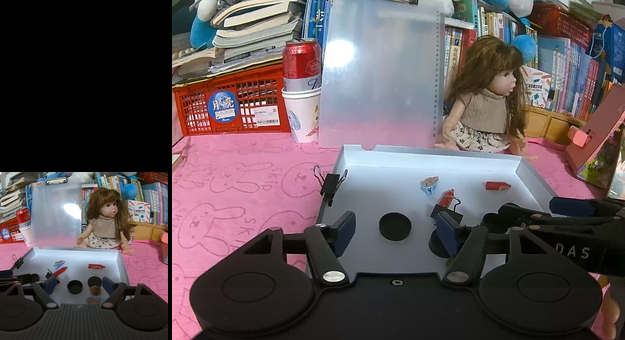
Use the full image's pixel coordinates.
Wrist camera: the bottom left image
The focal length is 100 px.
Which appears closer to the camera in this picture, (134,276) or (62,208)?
(134,276)

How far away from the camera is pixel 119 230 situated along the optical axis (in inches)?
12.60

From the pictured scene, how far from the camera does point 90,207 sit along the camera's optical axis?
305mm

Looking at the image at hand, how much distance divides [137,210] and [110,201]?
6.89 inches

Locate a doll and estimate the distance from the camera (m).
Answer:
[105,223], 0.325 m

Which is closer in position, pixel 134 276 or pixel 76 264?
pixel 134 276

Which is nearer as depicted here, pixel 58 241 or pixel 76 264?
pixel 76 264

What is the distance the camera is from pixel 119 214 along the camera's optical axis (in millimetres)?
306

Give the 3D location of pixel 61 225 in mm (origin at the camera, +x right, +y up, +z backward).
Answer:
(-91, 123, -367)

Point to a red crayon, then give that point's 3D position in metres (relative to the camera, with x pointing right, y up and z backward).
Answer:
(60,271), at (-0.062, -0.041, -0.249)

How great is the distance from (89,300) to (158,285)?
0.626ft

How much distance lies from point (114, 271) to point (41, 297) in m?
0.218

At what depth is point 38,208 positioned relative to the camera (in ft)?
1.149

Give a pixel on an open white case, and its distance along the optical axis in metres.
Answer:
[122,262], 0.235 metres

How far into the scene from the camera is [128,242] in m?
0.371

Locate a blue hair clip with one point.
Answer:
[58, 263]

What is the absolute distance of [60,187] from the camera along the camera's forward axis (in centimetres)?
33.0

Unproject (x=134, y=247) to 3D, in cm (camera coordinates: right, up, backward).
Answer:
(21.1, 3.6, -36.1)

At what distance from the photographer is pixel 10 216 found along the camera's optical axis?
1.160ft

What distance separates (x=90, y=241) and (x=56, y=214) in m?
0.178

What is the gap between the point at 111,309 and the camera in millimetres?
55
